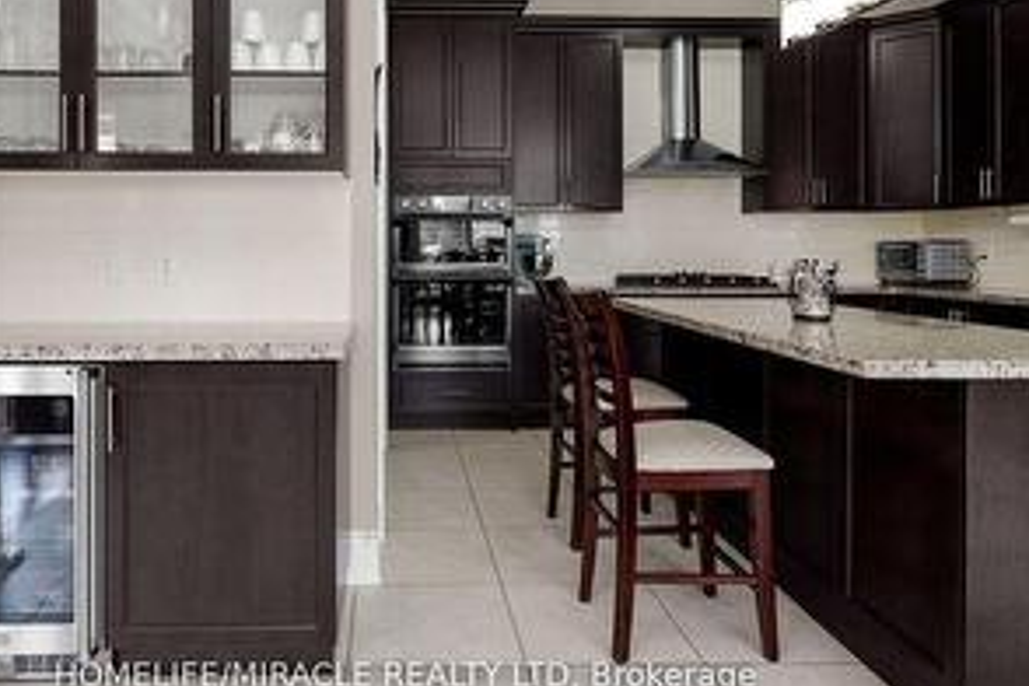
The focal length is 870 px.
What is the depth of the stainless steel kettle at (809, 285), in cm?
276.4
